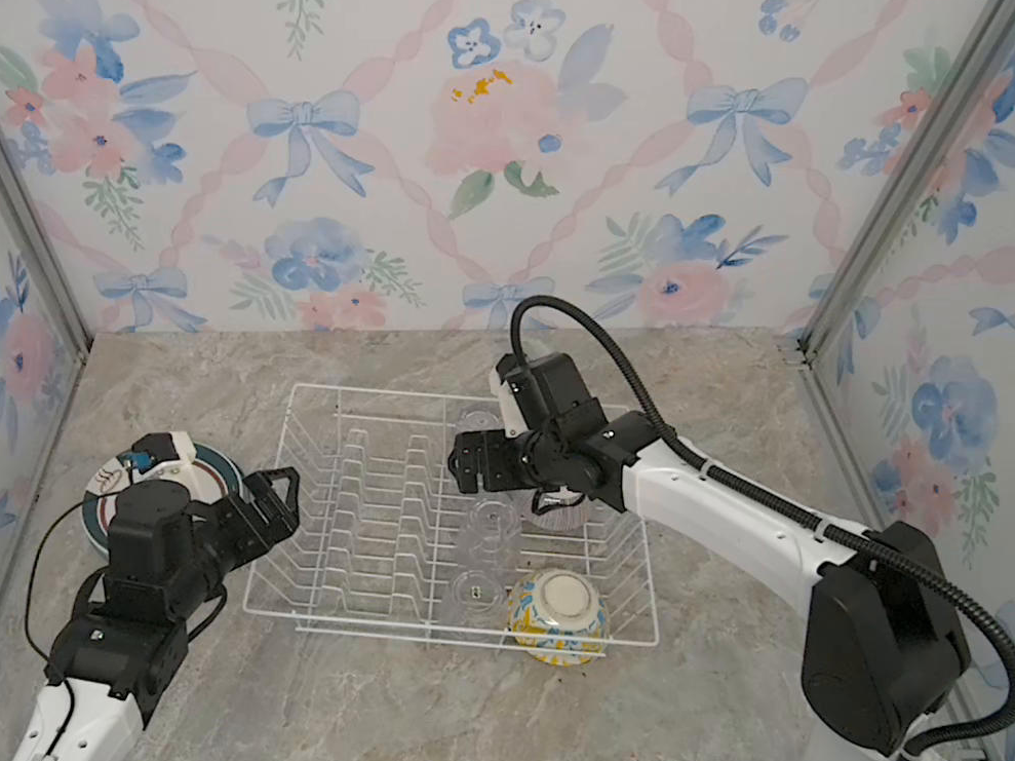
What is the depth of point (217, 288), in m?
1.18
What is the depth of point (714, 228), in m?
1.10
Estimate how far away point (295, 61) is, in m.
0.92
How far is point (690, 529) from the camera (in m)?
0.60
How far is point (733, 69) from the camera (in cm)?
92.8
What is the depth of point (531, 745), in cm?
84.6
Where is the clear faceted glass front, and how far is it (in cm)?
(476, 595), 83.7 cm
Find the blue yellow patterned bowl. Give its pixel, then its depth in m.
(560, 617), 0.859 m
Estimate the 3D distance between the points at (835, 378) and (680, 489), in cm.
78.4
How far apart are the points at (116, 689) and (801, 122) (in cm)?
100.7
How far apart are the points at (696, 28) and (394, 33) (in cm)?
35.1
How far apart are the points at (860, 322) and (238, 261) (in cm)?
94.1
